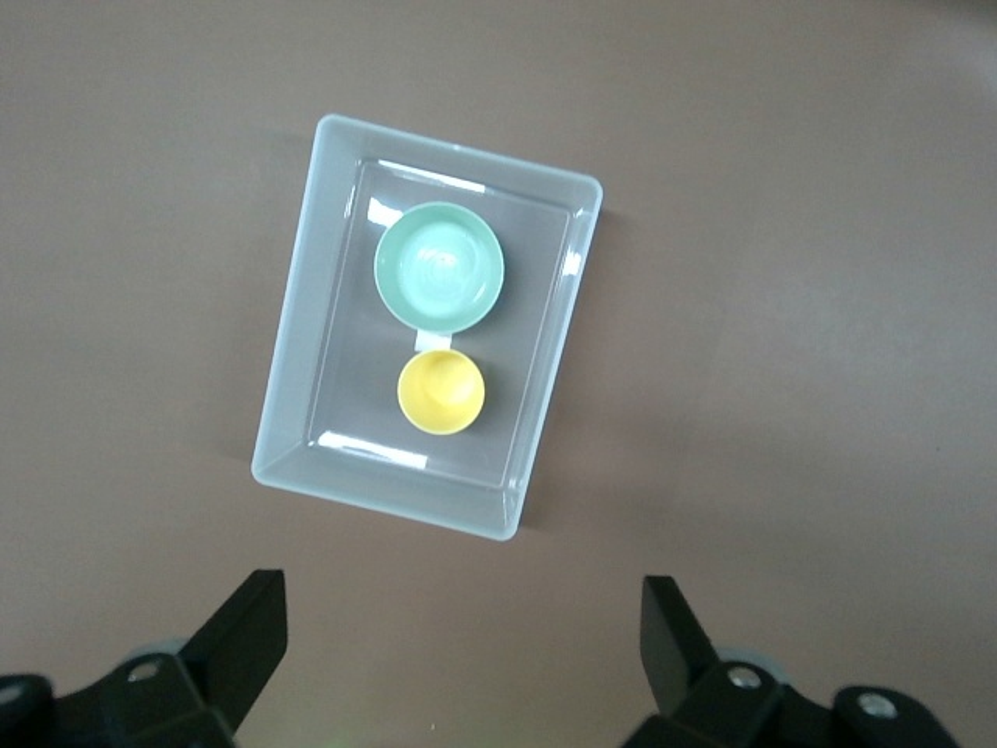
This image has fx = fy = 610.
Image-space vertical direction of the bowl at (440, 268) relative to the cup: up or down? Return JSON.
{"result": "up"}

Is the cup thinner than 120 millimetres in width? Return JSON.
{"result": true}

